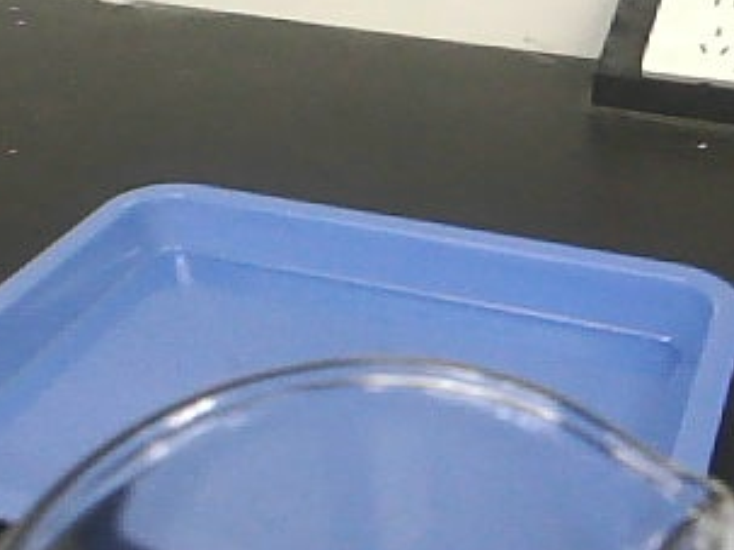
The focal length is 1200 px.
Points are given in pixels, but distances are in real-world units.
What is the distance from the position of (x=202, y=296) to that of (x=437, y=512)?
1.631ft

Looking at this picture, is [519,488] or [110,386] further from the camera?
[110,386]

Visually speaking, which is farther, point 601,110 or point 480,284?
point 601,110

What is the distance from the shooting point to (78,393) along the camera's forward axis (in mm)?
539

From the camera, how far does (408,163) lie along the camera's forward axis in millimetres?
739

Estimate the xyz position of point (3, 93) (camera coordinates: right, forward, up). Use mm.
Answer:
(-253, 852, 126)

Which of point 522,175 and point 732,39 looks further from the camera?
point 732,39

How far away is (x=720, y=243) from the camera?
0.649 m

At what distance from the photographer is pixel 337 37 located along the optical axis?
93.8 centimetres

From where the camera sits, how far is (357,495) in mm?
119

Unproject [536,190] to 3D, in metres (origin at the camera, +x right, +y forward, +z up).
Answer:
(0.100, 0.705, 0.050)

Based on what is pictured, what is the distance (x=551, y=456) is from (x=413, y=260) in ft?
1.595

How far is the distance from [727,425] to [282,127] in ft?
1.258

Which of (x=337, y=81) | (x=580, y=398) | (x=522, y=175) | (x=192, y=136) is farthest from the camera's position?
(x=337, y=81)

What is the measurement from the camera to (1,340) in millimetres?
542

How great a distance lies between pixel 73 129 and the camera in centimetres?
79.4

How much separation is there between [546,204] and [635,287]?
0.137 meters

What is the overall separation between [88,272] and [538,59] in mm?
422

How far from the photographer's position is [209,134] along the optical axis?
2.573 ft

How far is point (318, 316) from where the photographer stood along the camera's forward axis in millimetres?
590

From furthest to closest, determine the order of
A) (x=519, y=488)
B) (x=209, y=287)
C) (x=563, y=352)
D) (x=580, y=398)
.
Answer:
(x=209, y=287) > (x=563, y=352) > (x=580, y=398) > (x=519, y=488)

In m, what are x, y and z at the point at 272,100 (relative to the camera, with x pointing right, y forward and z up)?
(-0.064, 0.830, 0.119)

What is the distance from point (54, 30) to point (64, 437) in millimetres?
536
